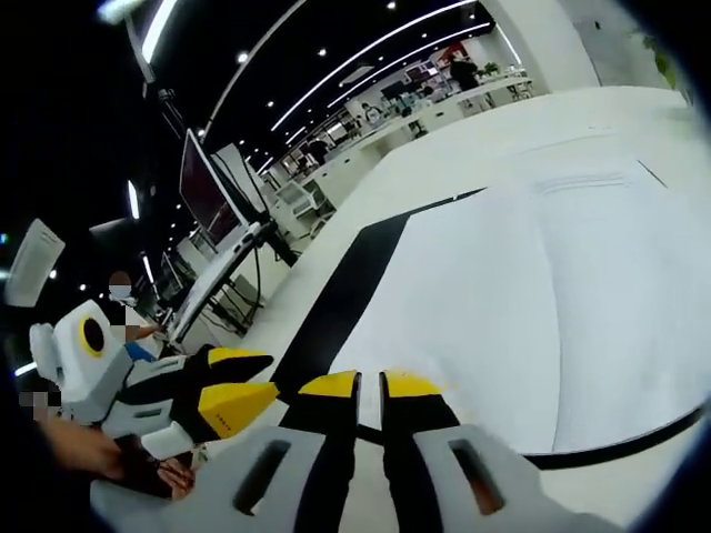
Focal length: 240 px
1. Could you estimate how far the surface at (523,329) is from the camera?
12 centimeters
2. Is it more than 60 centimeters from the camera to the surface at (272,371)? Answer yes or no.
no
3. Find the depth of the surface at (412,280).
24 centimeters
4. How far is the surface at (494,373) to the surface at (412,280)?
14 centimeters
5. Depth-wise, which is further back, the surface at (480,372) or the surface at (502,431)?
the surface at (480,372)
6. distance the surface at (484,378) and the surface at (502,431)
4 centimeters
